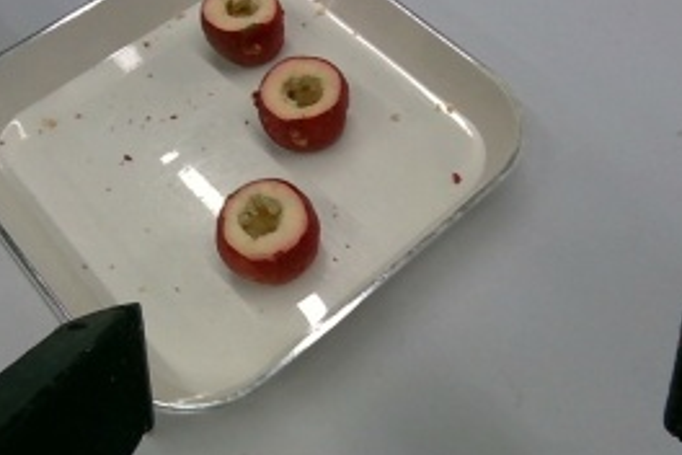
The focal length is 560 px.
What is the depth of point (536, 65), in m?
0.21
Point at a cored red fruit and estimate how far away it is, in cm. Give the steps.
Pixel: (241, 6)
Opposite edges: (202, 23), (282, 23)
Size in pixels = 282 - 202 = 80 px
Real size ~ 2.7 cm
Distance = focal length * real size / size in pixels = 560 * 2.7 / 80 = 18.9 cm
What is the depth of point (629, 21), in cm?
21.9
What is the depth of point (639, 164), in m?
0.19
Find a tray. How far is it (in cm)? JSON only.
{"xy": [104, 138], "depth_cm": 19.6}
